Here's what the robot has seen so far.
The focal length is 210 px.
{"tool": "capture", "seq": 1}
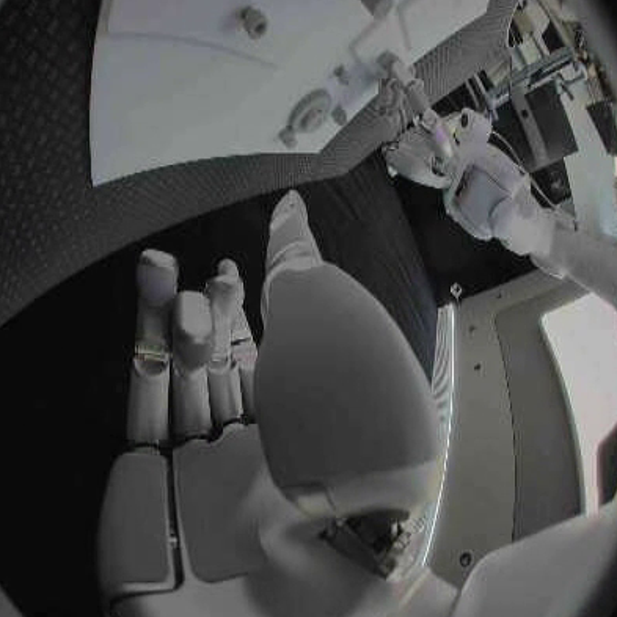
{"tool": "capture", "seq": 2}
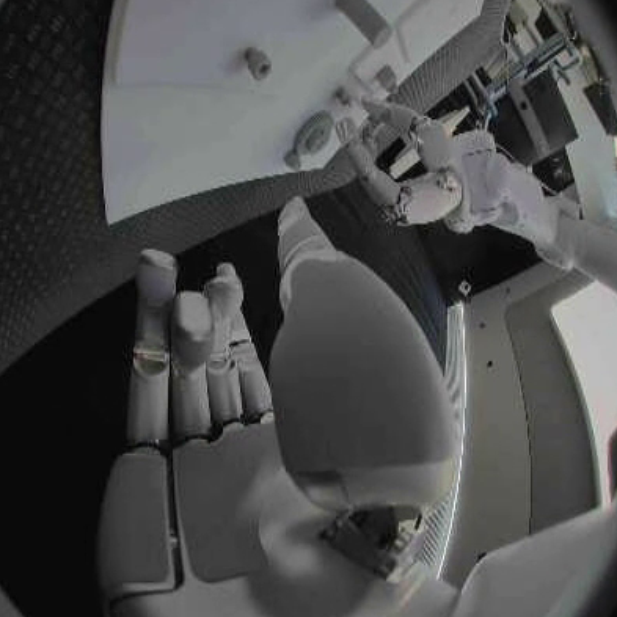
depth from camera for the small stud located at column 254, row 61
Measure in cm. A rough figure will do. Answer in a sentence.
The camera is 9 cm from the small stud located at column 254, row 61.
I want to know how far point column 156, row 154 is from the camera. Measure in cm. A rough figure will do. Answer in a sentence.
It's roughly 11 cm from the lens.
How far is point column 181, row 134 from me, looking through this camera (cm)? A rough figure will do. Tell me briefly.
Estimated at 11 cm.
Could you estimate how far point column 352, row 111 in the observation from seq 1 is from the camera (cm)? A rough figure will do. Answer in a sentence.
It's 31 cm away.
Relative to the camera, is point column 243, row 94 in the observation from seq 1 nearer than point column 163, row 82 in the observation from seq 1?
Nope
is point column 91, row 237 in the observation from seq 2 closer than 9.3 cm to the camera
Nope
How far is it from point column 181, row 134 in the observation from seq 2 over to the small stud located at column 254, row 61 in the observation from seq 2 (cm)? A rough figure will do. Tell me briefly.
Somewhere around 7 cm.
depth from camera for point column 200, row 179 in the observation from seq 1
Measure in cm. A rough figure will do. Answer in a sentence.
That's 23 cm.
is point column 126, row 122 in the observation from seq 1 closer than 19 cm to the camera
Yep
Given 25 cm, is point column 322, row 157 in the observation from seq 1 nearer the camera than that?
Nope
